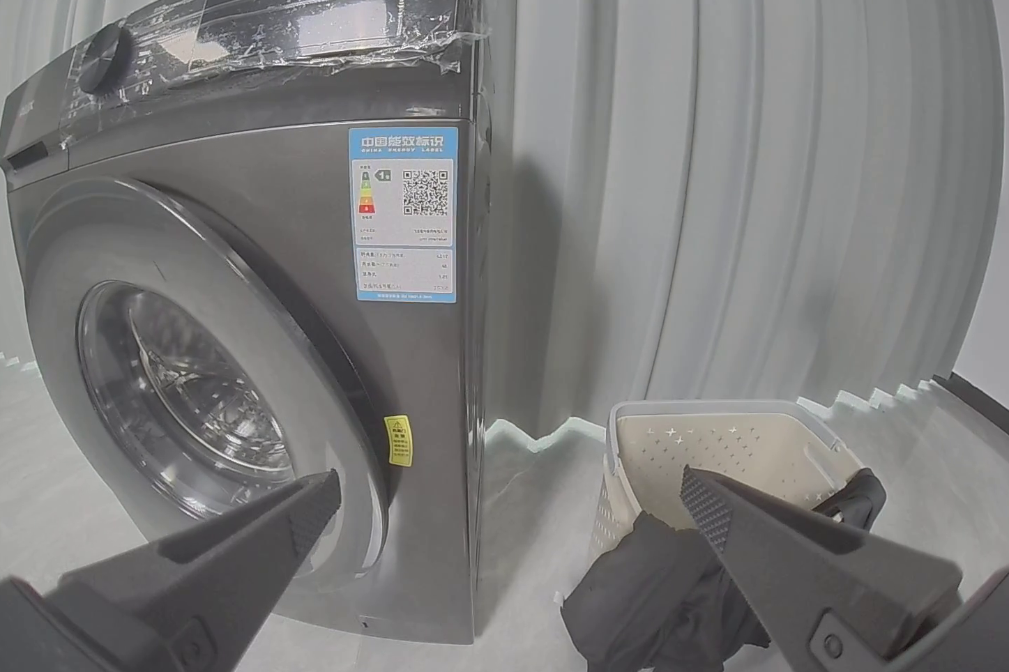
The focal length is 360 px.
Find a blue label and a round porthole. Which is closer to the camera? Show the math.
Blue label: pixel (403, 212), depth ≈ 21.7 cm
Round porthole: pixel (184, 399), depth ≈ 38.3 cm
Compare the depths: 21.7 < 38.3
Closer: blue label
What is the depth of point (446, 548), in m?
0.33
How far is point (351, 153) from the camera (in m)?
0.20
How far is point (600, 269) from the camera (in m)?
0.87
